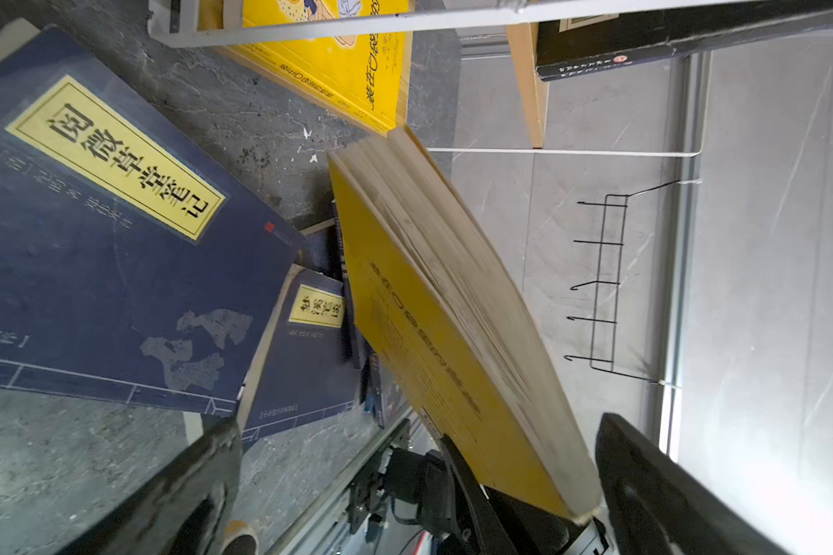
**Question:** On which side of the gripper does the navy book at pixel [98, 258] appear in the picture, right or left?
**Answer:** left

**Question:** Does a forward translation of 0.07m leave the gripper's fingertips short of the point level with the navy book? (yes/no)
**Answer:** Yes.

